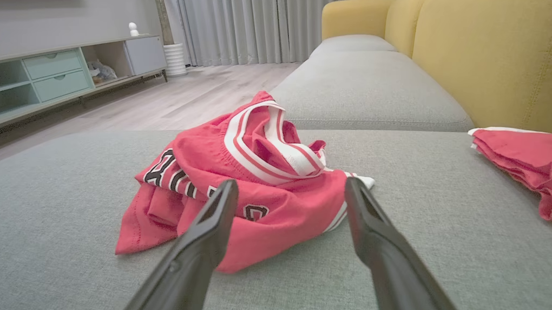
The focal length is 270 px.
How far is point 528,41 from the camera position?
478 millimetres

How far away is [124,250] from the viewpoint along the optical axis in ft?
0.736

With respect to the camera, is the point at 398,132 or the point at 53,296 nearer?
the point at 53,296

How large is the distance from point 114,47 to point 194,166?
9.353 ft

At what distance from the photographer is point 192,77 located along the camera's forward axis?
10.414ft

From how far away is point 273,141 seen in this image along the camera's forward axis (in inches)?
9.46

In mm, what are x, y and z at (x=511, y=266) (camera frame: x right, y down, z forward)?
(174, 83, 182)

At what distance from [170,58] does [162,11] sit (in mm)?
512

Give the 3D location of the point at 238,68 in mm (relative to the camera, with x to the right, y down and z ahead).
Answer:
(-473, -1091, 3445)

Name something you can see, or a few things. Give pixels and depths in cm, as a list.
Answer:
- garment (250,182): 21.0 cm

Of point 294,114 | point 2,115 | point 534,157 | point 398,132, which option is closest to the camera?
point 534,157

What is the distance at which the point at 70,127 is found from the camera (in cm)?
186.2

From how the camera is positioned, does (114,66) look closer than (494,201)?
No

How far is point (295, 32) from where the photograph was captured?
11.354ft

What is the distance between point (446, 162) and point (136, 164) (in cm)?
40.7

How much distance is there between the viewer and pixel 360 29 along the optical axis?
8.342ft

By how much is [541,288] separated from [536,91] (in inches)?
19.24

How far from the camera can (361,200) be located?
3.54 inches
